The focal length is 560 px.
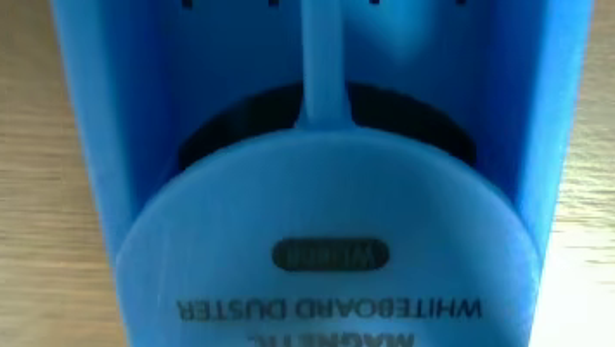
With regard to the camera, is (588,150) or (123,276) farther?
(588,150)

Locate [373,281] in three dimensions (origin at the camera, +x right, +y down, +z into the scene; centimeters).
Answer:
(0.8, 1.2, 6.3)

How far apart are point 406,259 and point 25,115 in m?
0.10

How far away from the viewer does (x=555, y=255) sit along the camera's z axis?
14.2 centimetres

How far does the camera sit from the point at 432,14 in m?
0.08

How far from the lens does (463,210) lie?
59mm

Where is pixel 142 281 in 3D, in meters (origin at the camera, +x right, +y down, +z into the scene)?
(-0.019, 0.012, 0.065)

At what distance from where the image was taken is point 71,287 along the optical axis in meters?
0.15

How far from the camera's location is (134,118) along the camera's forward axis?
65 mm

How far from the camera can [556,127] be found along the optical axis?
59 mm

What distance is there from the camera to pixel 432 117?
80mm

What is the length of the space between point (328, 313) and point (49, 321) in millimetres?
119

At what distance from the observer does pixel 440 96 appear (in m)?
0.08

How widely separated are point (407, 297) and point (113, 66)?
0.133 feet
